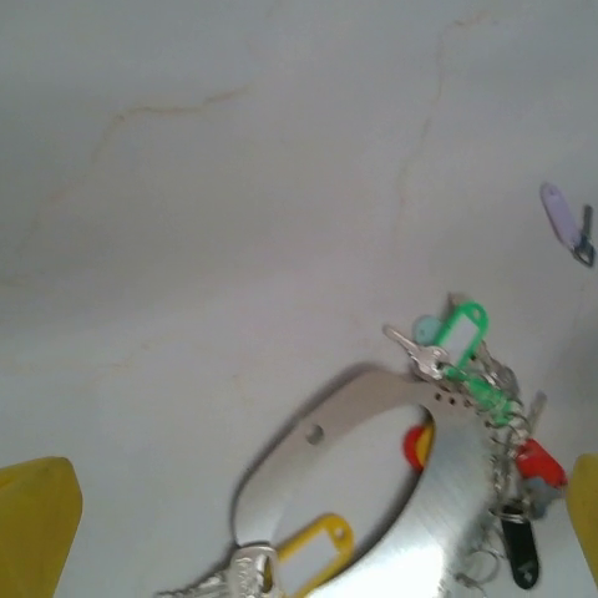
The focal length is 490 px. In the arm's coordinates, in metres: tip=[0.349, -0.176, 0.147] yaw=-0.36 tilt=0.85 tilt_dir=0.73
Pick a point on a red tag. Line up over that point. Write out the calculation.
Red tag: pixel (533, 461)
Going straight down, the gripper lands at: (178, 459)
Offset right in the picture ~ 0.207 m
Offset up in the picture ~ -0.007 m
Picture right, in the arm's axes = (cos(yaw), sin(yaw)) = (cos(-0.36), sin(-0.36)) = (0.936, -0.352)
Picture up, in the arm's axes = (-sin(yaw), cos(yaw)) = (0.352, 0.936)
Move = offset right * picture right + offset up * picture up = 0.207 * (0.936, -0.352) + (-0.007) * (0.352, 0.936) = (0.191, -0.079) m
New position = tip + move = (0.349, -0.176) + (0.191, -0.079) = (0.540, -0.255) m
Length of the move = sqrt(0.191**2 + (-0.079)**2) = 0.207 m
Lined up before the move (within 0.02 m)? 0.207 >= 0.02, so no
